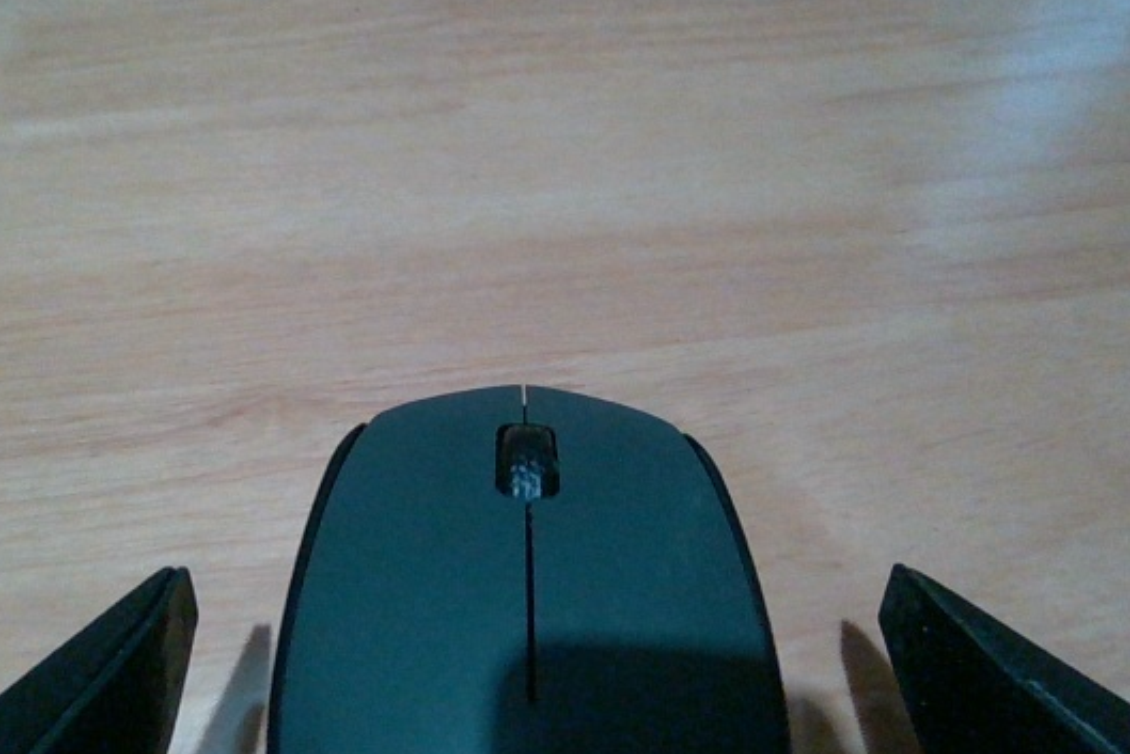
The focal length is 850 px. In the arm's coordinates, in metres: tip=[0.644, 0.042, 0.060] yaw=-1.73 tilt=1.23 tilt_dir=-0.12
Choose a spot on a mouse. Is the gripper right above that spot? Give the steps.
Mouse: at (526, 663)
Going straight down, the gripper lands at: (516, 594)
Offset right in the picture ≈ 0.001 m
Offset up in the picture ≈ -0.011 m
Picture right, in the arm's axes = (cos(yaw), sin(yaw)) = (cos(-1.73), sin(-1.73)) = (-0.159, -0.987)
Picture up, in the arm's axes = (-sin(yaw), cos(yaw)) = (0.987, -0.159)
Move = offset right · picture right + offset up · picture up = 0.001 · (-0.159, -0.987) + (-0.011) · (0.987, -0.159) = (-0.011, 0.001) m
Target = tip + move = (0.644, 0.042) + (-0.011, 0.001) = (0.633, 0.043) m
Length of the move = √((-0.011)² + 0.001²) = 0.011 m
Lined up (within 0.02 m)? 0.011 < 0.02, so yes
